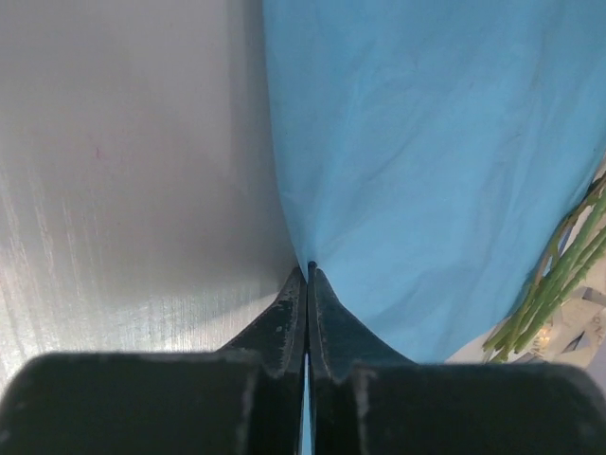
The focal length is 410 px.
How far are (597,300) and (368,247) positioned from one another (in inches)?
15.12

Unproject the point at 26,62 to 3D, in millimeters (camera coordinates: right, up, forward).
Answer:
(-54, 32, 80)

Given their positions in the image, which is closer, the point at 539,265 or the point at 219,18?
the point at 219,18

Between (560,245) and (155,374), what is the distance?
325mm

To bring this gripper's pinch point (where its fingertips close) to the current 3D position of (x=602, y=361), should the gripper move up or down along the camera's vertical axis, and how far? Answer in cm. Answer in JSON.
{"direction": "down", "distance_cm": 14.3}

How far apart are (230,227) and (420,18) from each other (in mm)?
89

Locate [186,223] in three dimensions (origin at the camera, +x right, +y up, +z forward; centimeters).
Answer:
(-3.3, 0.1, 11.6)

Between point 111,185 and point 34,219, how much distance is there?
1.8cm

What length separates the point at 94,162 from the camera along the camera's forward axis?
0.095m

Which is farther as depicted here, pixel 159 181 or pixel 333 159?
pixel 333 159

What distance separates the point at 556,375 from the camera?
3.1 centimetres

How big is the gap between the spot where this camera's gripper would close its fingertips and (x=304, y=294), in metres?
0.036

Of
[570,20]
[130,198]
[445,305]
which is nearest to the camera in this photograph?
[130,198]

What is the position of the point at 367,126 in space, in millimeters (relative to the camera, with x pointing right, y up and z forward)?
(22, 34, 135)

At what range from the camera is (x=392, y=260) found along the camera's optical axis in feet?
0.573

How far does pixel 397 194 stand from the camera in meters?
0.159

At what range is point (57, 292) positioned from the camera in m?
0.105

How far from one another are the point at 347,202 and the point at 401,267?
0.174 ft

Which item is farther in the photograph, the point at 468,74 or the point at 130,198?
the point at 468,74

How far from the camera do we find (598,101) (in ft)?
0.750

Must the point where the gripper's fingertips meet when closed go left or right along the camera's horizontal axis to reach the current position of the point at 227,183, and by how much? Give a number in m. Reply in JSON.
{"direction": "left", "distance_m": 0.023}

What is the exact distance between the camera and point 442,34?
137 mm

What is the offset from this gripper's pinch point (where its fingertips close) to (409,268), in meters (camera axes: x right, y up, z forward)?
(0.047, -0.002, 0.035)

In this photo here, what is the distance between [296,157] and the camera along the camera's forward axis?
0.126 metres

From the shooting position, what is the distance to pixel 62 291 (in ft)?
0.346

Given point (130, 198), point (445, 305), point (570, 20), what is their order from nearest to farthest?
point (130, 198)
point (570, 20)
point (445, 305)

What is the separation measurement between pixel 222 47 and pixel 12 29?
1.66 inches
